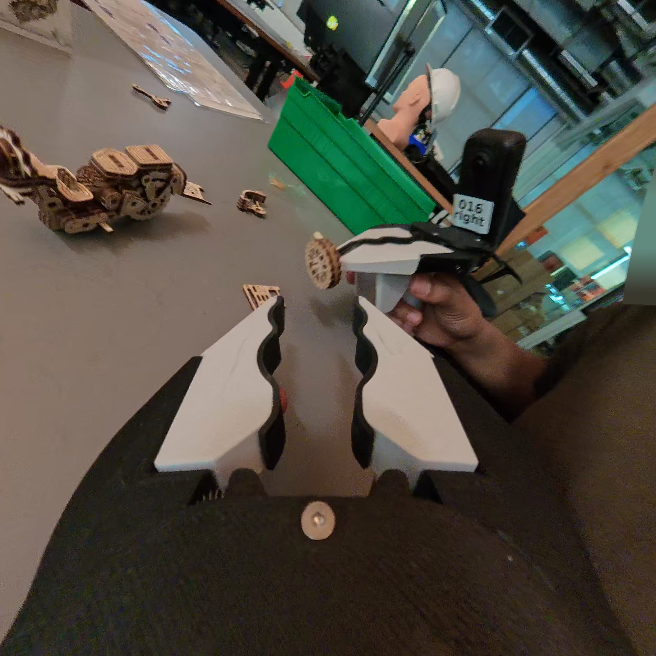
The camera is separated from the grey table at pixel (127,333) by 151 mm.
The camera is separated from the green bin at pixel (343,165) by 431 mm.
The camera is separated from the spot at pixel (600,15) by 3111 mm.
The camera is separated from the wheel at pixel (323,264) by 192 mm.
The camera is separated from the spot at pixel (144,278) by 177 mm.
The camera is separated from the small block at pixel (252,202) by 320 mm.
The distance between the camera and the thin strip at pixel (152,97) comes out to 308 mm.
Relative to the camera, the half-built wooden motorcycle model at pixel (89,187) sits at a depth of 153 mm.
